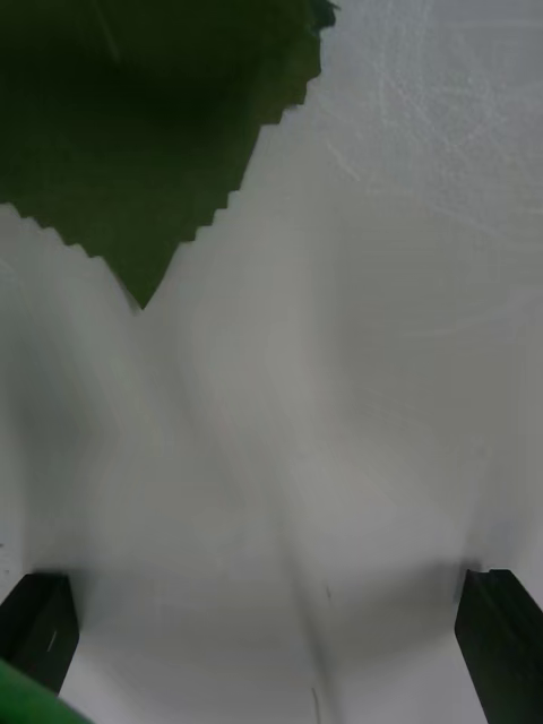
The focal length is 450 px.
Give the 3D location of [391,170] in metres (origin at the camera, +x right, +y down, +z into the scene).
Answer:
(0.022, -0.034, 0.077)

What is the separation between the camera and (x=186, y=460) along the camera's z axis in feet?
0.30

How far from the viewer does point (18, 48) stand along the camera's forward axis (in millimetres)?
69

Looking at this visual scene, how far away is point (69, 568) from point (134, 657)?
1.18 inches

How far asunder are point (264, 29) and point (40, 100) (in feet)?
0.12

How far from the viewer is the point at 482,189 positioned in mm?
79

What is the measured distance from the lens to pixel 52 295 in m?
0.08

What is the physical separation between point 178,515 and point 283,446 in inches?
1.10

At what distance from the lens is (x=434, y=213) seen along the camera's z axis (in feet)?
0.26

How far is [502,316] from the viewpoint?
8.6cm

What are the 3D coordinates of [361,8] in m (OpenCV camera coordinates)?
(0.015, -0.056, 0.070)

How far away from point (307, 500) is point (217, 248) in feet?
0.18

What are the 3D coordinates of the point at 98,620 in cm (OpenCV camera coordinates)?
(-4.0, 6.1, 10.4)

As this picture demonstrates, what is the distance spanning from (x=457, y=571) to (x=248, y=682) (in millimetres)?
60

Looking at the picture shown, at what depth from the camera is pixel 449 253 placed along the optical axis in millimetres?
82

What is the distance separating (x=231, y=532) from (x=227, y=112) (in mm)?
83

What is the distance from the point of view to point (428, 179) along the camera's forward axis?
0.08 m

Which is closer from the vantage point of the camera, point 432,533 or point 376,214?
point 376,214

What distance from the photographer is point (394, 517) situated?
0.10 meters
